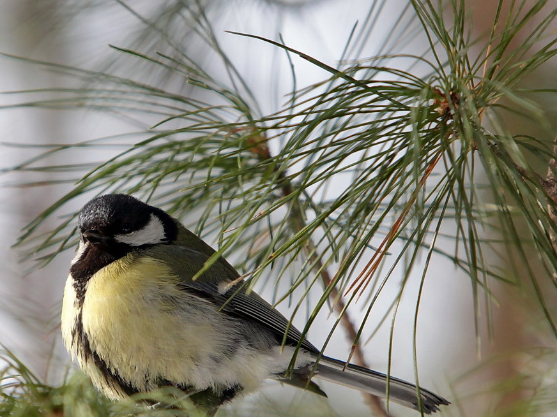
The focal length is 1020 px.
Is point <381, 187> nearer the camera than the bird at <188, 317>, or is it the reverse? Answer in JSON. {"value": "point <381, 187>"}
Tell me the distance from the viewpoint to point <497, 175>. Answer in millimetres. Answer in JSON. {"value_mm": 224}
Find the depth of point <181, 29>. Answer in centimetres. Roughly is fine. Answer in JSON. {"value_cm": 37}
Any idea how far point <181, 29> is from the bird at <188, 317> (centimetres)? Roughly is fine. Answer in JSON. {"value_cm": 12}
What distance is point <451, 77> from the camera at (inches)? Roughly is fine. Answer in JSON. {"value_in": 9}
